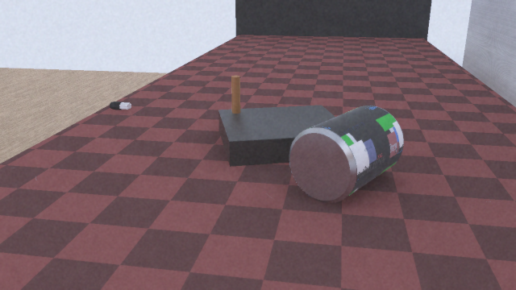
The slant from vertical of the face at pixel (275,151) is 0 deg.
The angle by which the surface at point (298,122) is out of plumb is 90 deg.
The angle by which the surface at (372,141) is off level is 57 deg.
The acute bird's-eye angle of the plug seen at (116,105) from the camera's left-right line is 15 deg.
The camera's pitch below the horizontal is 20 deg.
